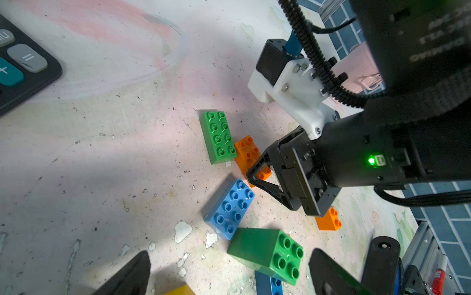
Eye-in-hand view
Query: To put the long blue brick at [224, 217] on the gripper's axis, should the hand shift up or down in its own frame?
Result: Move the gripper down.
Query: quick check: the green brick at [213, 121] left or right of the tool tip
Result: The green brick at [213, 121]? left.
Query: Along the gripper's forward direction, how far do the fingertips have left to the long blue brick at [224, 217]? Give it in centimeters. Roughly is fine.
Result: Around 8 centimeters forward.
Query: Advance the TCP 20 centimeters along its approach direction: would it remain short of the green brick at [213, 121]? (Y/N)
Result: N
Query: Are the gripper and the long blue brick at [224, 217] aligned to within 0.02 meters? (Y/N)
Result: N
